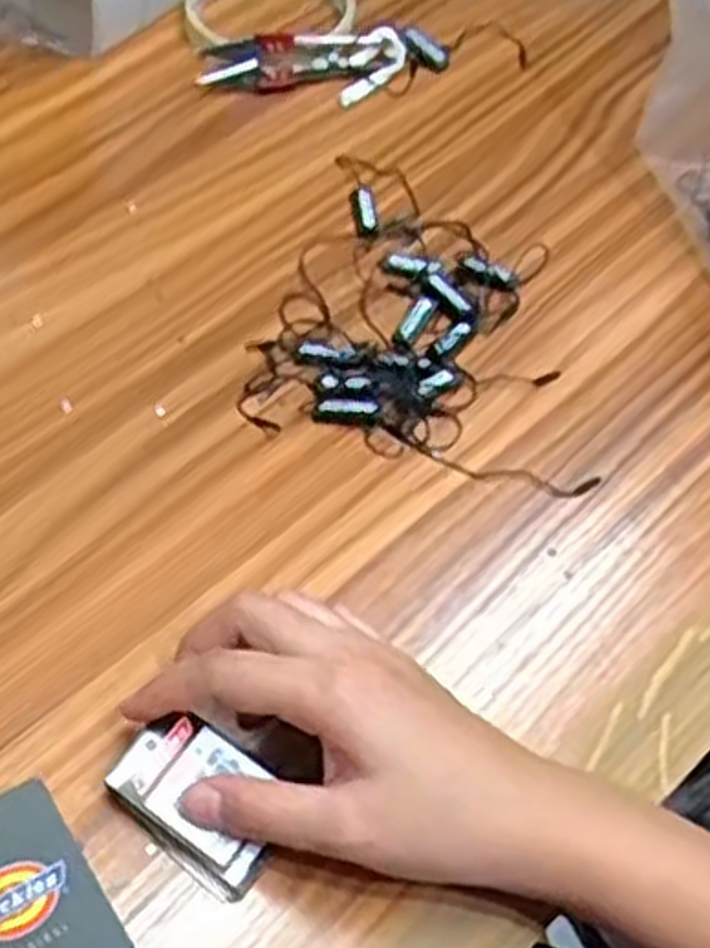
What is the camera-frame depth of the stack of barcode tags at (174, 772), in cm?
38.7
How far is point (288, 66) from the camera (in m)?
0.581
